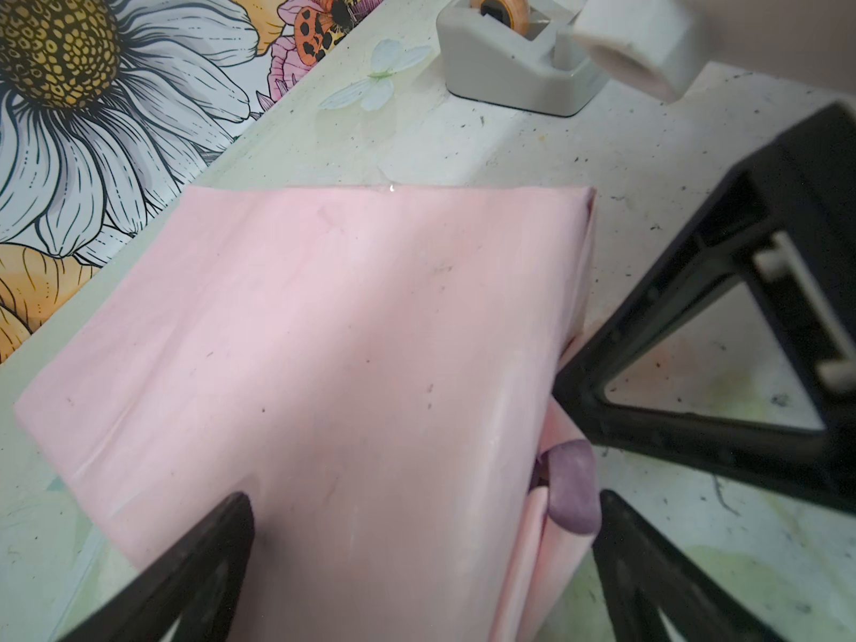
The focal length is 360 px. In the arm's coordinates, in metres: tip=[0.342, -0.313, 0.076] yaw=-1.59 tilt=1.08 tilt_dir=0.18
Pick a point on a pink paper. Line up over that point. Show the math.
Pink paper: pixel (316, 355)
Spot straight below the gripper: (420, 517)
Error right in the image: about -0.029 m
Error up in the image: about 0.041 m
Image right, in the arm's axes = (cos(yaw), sin(yaw)) = (cos(-1.59), sin(-1.59)) = (-0.019, -1.000)
Image up, in the arm's axes = (-sin(yaw), cos(yaw)) = (1.000, -0.019)
Move = error right * image right + error up * image up = -0.029 * (-0.019, -1.000) + 0.041 * (1.000, -0.019) = (0.042, 0.028) m
Target = tip + move = (0.342, -0.313) + (0.042, 0.028) = (0.384, -0.285) m
Length of the move = sqrt(0.042^2 + 0.028^2) = 0.050 m
Lined up before moving (within 0.02 m)? 0.050 >= 0.02, so no
